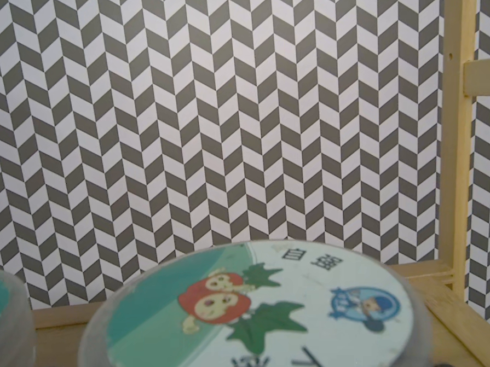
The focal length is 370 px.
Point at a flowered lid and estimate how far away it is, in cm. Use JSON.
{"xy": [257, 327], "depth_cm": 8.6}
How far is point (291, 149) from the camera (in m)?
0.477
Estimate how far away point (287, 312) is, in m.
0.091
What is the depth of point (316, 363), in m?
0.075
